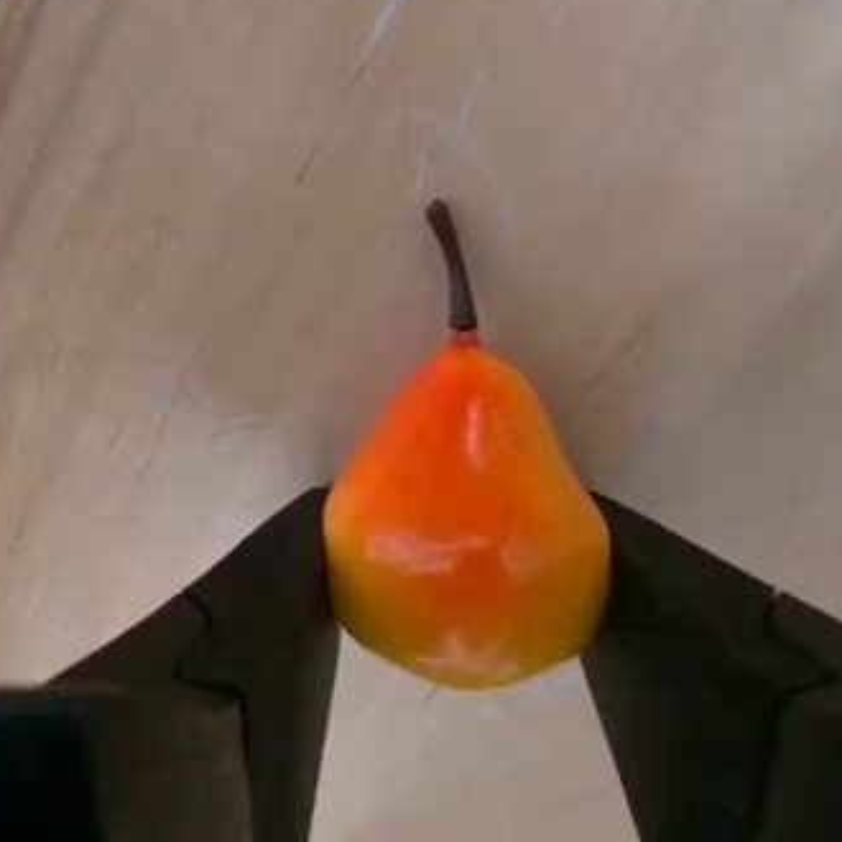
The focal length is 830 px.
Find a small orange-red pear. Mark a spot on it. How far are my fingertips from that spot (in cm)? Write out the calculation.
Where the fingertips would meet: pixel (458, 534), depth ≈ 11.0 cm
Small orange-red pear: pixel (463, 519), depth ≈ 7.7 cm
Forward = object depth − fingertip depth = 7.7 − 11.0 = -3.3 cm
Right of the fingertips ≈ -0.3 cm
Down from the fingertips ≈ -0.7 cm
Straight-line distance = √(forward² + right² + down²) = √((-3.3)² + (-0.3)² + (-0.7)²) = 3.4 cm
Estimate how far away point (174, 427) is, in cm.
10.2
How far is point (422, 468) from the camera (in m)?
0.08
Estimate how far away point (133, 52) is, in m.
0.08
